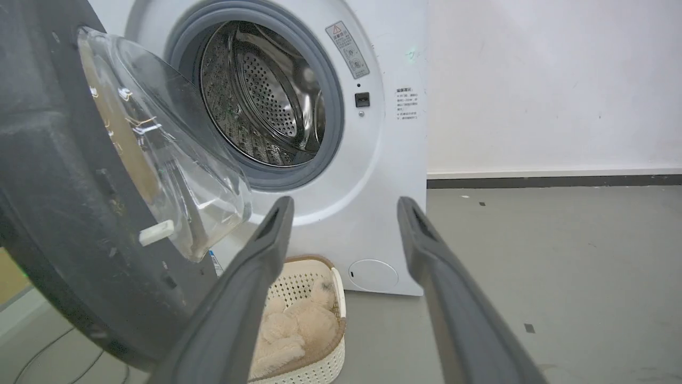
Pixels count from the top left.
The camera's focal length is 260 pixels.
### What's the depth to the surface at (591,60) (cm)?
It's 68.8 cm away.

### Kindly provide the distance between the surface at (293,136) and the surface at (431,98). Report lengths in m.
Somewhere around 0.469 m.

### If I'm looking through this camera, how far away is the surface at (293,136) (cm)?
Roughly 89.0 cm.

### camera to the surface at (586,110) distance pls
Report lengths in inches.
It's 29.7 in away.

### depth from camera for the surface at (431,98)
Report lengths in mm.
Roughly 827 mm.

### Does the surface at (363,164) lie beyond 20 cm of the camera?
Yes

